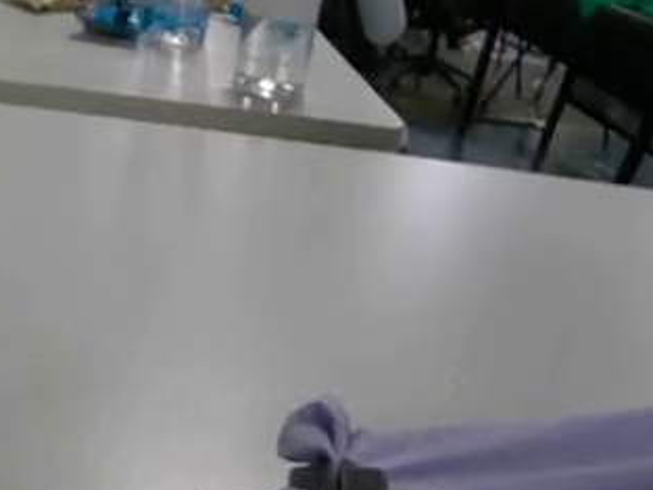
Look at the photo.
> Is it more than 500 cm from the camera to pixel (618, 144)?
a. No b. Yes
a
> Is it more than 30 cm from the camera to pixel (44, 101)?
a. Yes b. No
a
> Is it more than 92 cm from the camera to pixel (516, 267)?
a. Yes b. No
b
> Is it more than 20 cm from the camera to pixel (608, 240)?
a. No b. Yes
b
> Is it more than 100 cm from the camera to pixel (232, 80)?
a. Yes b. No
b
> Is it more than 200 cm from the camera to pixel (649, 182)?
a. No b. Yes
b
